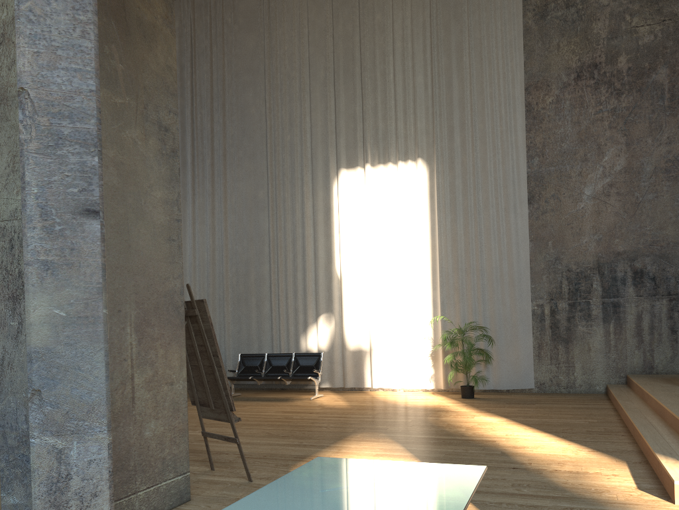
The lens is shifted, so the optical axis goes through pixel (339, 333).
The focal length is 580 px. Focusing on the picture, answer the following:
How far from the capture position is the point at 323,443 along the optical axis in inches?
254

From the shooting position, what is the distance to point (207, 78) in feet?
41.5

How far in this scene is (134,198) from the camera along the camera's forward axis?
3921 millimetres

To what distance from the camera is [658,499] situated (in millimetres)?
4092

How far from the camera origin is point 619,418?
7.51 metres

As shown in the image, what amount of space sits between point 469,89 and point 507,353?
4.88m

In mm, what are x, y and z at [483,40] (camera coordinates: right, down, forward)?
(2600, -5301, 10555)

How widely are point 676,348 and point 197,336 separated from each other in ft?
27.4

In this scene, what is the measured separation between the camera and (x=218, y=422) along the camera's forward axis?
826cm

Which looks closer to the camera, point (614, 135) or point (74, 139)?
point (74, 139)

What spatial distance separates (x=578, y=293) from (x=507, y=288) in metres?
1.20

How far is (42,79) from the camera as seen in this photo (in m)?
2.50

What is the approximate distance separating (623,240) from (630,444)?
17.2 feet

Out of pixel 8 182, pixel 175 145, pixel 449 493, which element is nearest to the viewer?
pixel 449 493

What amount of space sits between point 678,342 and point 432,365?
4.15 m

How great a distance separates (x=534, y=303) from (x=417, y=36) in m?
5.47

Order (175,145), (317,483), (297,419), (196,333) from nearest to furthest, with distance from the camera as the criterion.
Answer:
(317,483)
(175,145)
(196,333)
(297,419)

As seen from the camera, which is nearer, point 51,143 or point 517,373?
point 51,143

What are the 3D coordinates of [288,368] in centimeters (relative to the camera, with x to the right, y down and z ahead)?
(-97, 66, 1120)

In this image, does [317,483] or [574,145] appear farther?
[574,145]

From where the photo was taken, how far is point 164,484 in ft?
13.6

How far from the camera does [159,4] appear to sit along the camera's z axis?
4.21 metres

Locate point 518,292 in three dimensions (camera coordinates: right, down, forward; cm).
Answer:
(321, -74, 1044)
